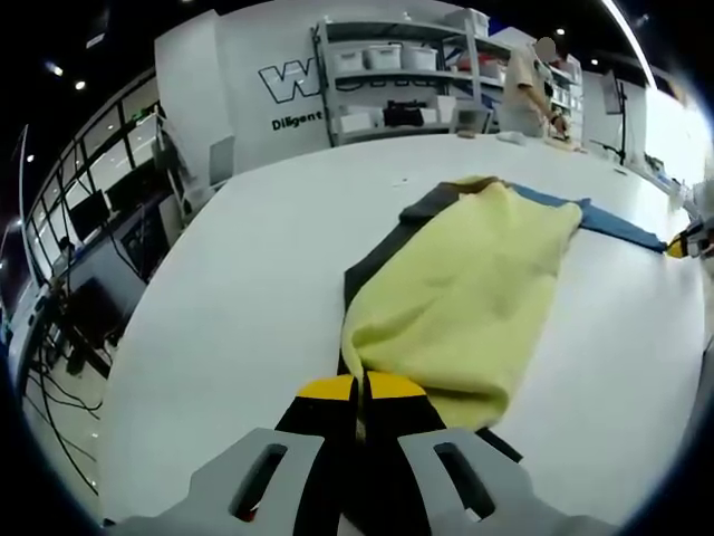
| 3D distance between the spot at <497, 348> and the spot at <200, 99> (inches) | 101 |
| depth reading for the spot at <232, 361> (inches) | 6 |
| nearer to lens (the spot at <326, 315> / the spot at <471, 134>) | spot at <326, 315> |
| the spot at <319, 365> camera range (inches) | 6 |
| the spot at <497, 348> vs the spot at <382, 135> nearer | spot at <497, 348> |
